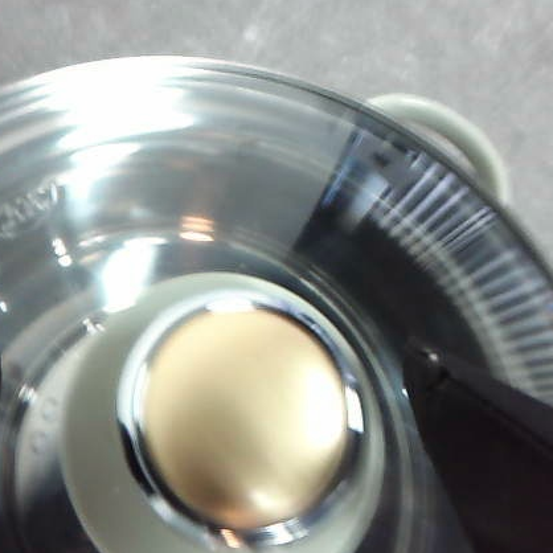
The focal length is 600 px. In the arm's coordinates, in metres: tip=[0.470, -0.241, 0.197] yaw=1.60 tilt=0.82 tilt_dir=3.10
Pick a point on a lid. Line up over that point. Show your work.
Lid: at (106, 214)
Going straight down, the gripper lands at: (202, 362)
Offset right in the picture ≈ -0.030 m
Offset up in the picture ≈ 0.069 m
Picture right, in the arm's axes = (cos(yaw), sin(yaw)) = (cos(1.60), sin(1.60)) = (-0.029, 1.000)
Picture up, in the arm's axes = (-sin(yaw), cos(yaw)) = (-1.000, -0.029)
Move = offset right × picture right + offset up × picture up = -0.030 × (-0.029, 1.000) + 0.069 × (-1.000, -0.029) = (-0.068, -0.032) m
Goal = tip + move = (0.470, -0.241) + (-0.068, -0.032) = (0.402, -0.273) m
Length of the move = √((-0.068)² + (-0.032)²) = 0.075 m
Lined up already (within 0.02 m)? 0.075 ≥ 0.02, so no
